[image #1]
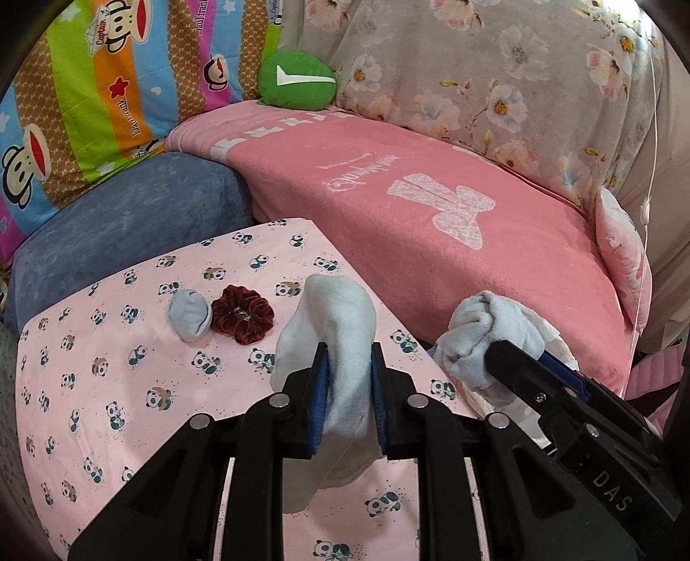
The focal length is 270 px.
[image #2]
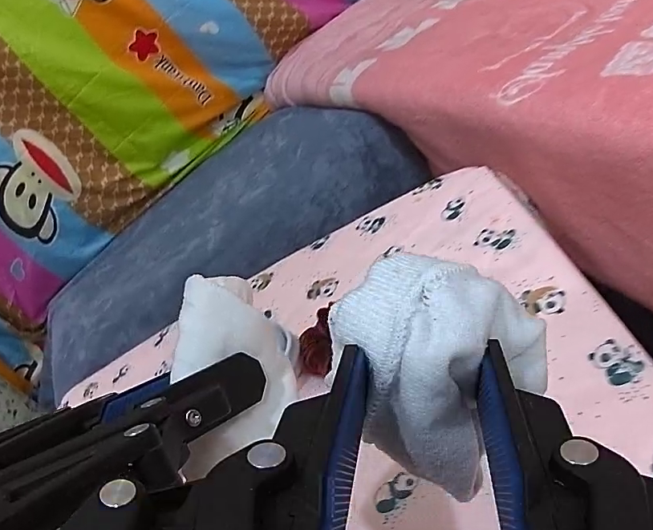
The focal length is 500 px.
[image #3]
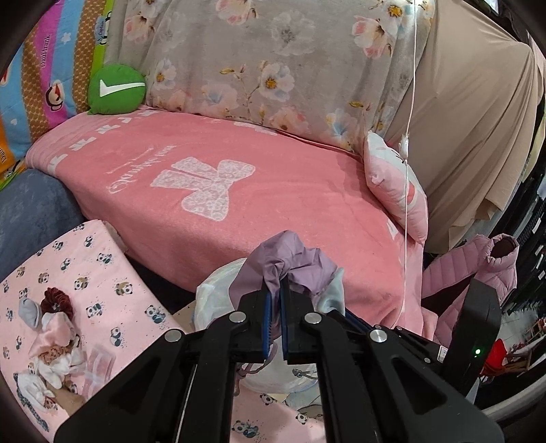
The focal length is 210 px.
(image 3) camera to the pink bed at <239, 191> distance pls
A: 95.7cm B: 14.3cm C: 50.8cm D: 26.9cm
C
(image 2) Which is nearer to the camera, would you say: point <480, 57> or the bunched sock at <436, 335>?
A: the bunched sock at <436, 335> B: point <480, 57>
A
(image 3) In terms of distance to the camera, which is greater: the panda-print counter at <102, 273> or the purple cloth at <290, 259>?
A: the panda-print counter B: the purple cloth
A
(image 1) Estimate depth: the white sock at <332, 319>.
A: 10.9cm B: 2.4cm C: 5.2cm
A
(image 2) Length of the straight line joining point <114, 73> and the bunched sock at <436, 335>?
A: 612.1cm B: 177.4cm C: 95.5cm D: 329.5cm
C
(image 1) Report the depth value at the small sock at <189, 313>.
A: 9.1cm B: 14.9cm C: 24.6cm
C
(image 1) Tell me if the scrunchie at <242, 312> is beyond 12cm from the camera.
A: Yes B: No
A
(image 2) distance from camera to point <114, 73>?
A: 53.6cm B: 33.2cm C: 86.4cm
C
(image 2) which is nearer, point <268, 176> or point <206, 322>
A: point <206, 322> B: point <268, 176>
A
